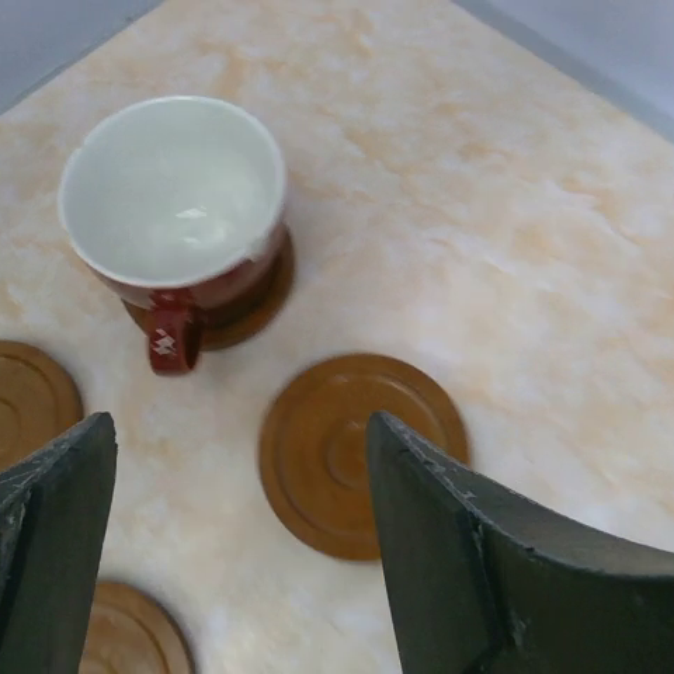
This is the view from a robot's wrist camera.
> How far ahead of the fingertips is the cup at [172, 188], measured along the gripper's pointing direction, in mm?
Roughly 214 millimeters
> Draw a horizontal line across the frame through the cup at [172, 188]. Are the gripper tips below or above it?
Below
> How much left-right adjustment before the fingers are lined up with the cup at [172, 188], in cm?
4.5 centimeters to the left
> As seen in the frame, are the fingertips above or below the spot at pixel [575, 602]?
Above
